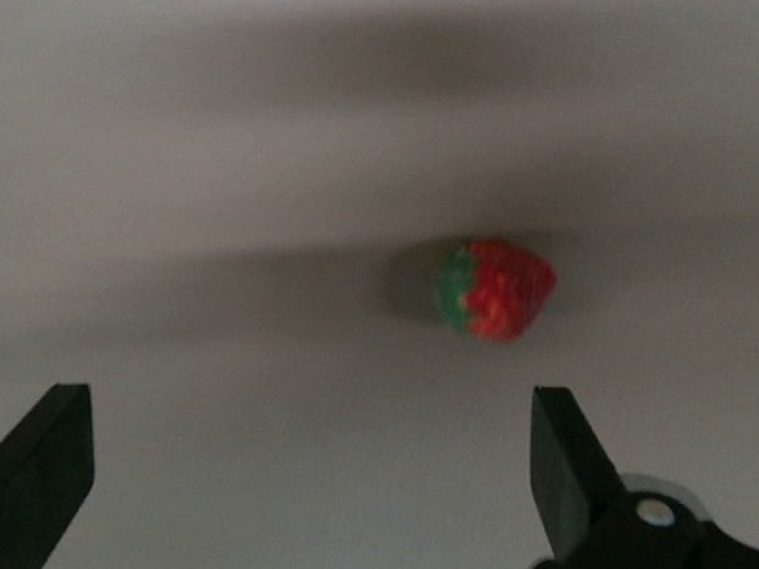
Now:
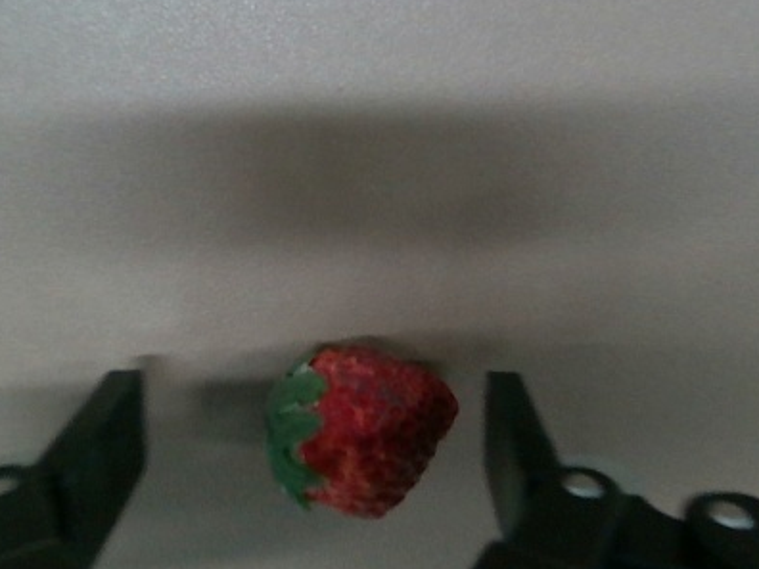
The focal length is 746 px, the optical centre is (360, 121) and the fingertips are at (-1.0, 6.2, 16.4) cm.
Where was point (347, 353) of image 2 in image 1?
[489, 243]
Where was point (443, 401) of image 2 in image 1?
[549, 274]
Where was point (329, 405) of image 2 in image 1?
[481, 274]
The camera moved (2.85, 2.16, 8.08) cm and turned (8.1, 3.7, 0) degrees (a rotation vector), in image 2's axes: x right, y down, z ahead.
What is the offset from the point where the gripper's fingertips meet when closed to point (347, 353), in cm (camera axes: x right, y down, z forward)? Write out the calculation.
Same point in image 1: (489, 243)
Lens distortion: small
Without the rotation = (489, 243) rotated by (-8.1, -3.7, 0) degrees = (443, 353)
Parallax in x = 443 − 347 = 96 px
Pixels from centre = 443 − 360 = 83 px
Depth = (focal length × move right − pixels from centre × move ahead) / parallax = (746 × 2.85 − 83 × 8.08) / 96 = (2126.1 − 670.64) / 96 = 1455.46 / 96 = 15.2 cm
Right of the camera = (x − centre x) × depth / focal length = (347 − 360) × 15.2 / 746 = -0.3 cm
Down from the camera = (y − centre y) × depth / focal length = (353 − 121) × 15.2 / 746 = 4.7 cm
From the fingertips = (right, down, depth) − fingertips = (-0.3, 4.7, 15.2) − (-1.0, 6.2, 16.4) = (0.7, -1.5, -1.2) cm
Would closing now pinch that exact spot? maybe
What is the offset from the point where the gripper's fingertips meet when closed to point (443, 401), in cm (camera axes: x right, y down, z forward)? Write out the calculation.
Same point in image 1: (549, 274)
Lens distortion: small
Without the rotation = (549, 274) rotated by (-8.1, -3.7, 0) degrees = (505, 385)
Parallax in x = 505 − 443 = 62 px
Pixels from centre = 505 − 360 = 145 px
Depth = (focal length × move right − pixels from centre × move ahead) / parallax = (746 × 2.85 − 145 × 8.08) / 62 = (2126.1 − 1171.6) / 62 = 954.5 / 62 = 15.4 cm
Right of the camera = (x − centre x) × depth / focal length = (443 − 360) × 15.4 / 746 = 1.7 cm
Down from the camera = (y − centre y) × depth / focal length = (401 − 121) × 15.4 / 746 = 5.8 cm
From the fingertips = (right, down, depth) − fingertips = (1.7, 5.8, 15.4) − (-1.0, 6.2, 16.4) = (2.7, -0.4, -1.0) cm
Would closing now pinch that exact spot? maybe
